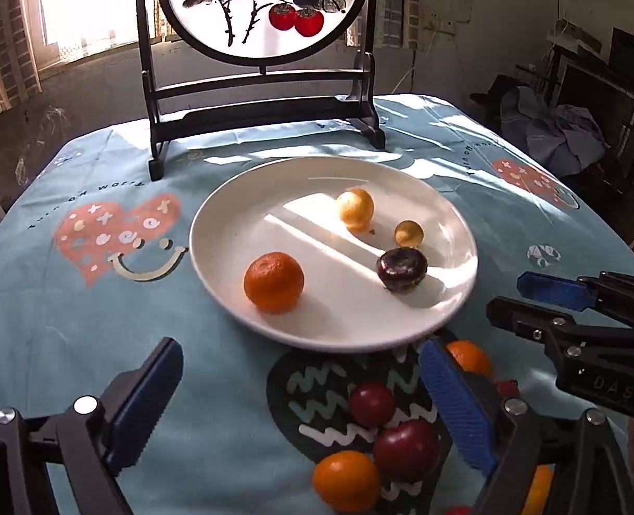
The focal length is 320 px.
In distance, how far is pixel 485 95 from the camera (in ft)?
3.613

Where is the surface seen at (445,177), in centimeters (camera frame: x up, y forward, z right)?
(11.0, 40.8, 17.9)

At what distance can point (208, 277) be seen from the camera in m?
0.229

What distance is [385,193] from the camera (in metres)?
0.360

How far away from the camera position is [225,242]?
28.7 centimetres

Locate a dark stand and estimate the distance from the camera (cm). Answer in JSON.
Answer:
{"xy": [263, 114], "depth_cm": 46.1}

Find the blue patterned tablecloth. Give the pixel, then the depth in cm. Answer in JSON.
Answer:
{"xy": [39, 317], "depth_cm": 20.4}

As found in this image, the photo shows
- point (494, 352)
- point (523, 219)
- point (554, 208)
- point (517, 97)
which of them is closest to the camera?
point (494, 352)

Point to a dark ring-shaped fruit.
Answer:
(401,269)

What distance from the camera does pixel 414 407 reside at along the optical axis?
196mm

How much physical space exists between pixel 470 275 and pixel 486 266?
0.234 feet

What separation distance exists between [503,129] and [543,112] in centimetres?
23.2

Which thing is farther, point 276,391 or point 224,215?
point 224,215

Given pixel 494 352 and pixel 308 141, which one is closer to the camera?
pixel 494 352

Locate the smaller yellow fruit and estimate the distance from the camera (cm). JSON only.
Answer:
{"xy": [408, 233], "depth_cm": 28.5}

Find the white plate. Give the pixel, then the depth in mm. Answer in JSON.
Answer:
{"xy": [248, 213], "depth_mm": 323}

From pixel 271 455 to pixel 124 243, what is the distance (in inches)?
9.80

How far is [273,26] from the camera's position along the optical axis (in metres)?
0.370

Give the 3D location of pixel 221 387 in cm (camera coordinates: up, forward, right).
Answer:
(-8.9, 19.7, -6.4)

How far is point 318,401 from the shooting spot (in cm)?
19.9

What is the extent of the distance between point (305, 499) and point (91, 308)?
0.225 meters

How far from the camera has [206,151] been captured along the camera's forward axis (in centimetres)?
44.1

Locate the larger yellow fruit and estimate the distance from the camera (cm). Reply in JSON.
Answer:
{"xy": [354, 209], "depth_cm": 29.2}
